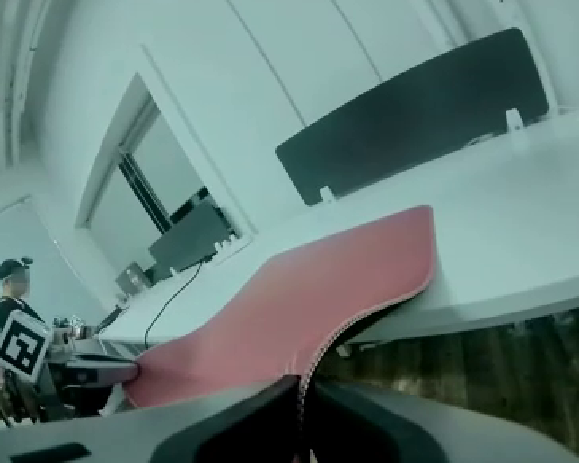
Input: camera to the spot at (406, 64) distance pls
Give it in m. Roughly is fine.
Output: 0.65 meters
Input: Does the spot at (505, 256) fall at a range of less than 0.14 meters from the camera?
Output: no
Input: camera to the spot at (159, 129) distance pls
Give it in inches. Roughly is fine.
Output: 54 inches
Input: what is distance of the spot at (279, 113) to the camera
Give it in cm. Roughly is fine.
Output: 89 centimeters
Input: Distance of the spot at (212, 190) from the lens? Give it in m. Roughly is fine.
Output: 1.16 meters
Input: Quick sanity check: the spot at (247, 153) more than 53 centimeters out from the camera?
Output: yes
